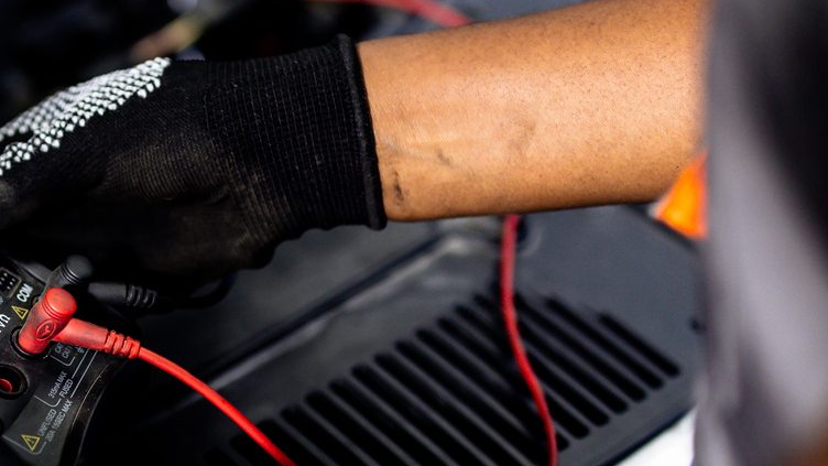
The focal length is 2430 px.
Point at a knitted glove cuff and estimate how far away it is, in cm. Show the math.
Location: (304, 134)
Opposite edges: (262, 60), (365, 226)
Apparent size = √((365 - 262)² + (226 - 60)²) = 195 px
Real size ≈ 5.5 cm
Distance from the camera = focal length · real size / apparent size = 2430 · 5.5 / 195 = 68.5 cm
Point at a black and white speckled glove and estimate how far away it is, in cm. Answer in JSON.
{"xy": [173, 165], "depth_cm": 68.8}
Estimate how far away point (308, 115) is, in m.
0.691
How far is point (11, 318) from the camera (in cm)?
66.0
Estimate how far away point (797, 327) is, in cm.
45.1
